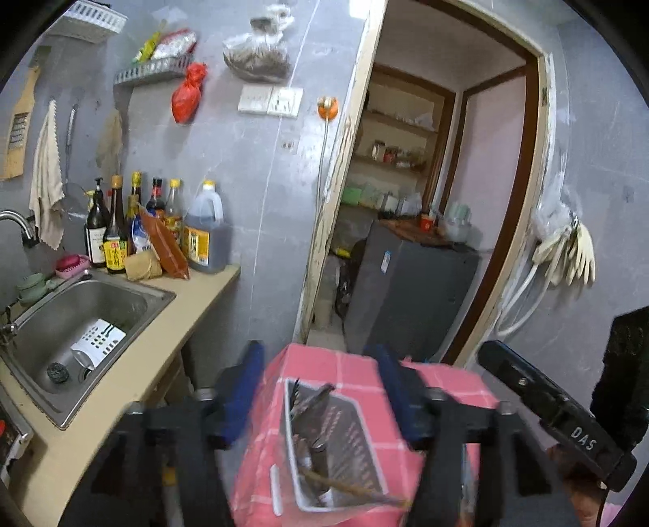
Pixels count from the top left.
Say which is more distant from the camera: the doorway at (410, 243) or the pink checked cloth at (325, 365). The doorway
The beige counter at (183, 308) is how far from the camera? About 492 millimeters
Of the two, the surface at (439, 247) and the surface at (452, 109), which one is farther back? The surface at (452, 109)
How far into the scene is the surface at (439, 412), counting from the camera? About 68 millimeters
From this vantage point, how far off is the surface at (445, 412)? About 67 millimeters
